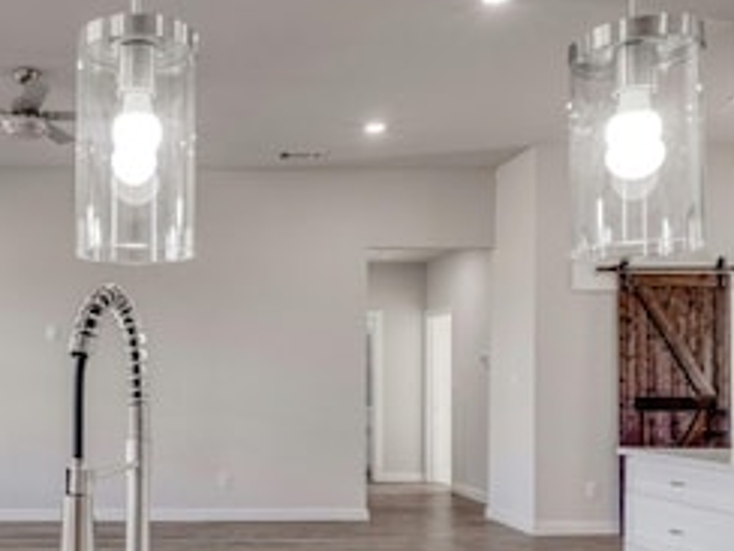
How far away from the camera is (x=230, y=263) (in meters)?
7.38

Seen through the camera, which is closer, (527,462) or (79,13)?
(79,13)

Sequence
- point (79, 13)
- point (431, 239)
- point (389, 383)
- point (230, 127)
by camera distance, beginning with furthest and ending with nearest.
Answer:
point (389, 383), point (431, 239), point (230, 127), point (79, 13)

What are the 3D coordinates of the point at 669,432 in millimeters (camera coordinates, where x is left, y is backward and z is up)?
(-2124, -7587, -1179)

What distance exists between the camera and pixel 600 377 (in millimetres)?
7308

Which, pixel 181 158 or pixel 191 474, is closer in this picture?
pixel 181 158

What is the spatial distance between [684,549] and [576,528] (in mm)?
2924

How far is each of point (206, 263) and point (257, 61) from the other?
262cm

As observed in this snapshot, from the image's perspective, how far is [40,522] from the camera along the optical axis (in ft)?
22.0

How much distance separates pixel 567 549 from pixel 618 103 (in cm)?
557

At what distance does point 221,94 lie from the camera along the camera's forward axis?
551 centimetres

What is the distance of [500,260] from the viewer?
786 centimetres

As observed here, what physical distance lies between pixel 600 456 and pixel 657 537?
9.20 ft

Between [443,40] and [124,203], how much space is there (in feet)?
12.9

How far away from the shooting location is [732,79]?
5771 millimetres

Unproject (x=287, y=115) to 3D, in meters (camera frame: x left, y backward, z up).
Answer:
(0.52, -6.04, 0.97)

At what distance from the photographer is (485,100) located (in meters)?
6.00

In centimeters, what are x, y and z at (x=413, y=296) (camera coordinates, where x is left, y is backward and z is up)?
(-44, -1079, -25)

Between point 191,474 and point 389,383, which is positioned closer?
point 191,474

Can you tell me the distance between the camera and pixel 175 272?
7.24 metres

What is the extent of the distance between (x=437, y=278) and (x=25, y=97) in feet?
20.5

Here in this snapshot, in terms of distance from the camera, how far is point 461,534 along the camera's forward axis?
6.99m

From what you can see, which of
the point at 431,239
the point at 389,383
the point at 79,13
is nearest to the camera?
the point at 79,13
